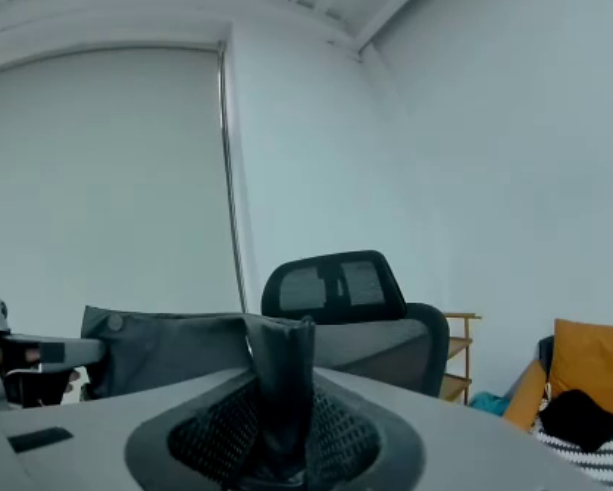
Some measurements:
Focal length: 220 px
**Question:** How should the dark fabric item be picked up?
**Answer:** Pinch a raised fold of the fabric and lift it slowly.

**Question:** What is the distance between the camera and the chair seen at column 353, row 293? I need it in cm. No need to be exact. Tell me briefly.
**Answer:** Approximately 59 centimetres.

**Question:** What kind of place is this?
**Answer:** A white-walled indoor room

**Question:** Say how far the point at column 102, row 78 is from the chair seen at column 353, row 293. I need it in cm. No need to be exact. Tell me briefly.
**Answer:** 159 centimetres

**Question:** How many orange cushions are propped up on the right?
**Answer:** There is one orange cushion propped up there.

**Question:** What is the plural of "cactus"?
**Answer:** Cacti or cactuses

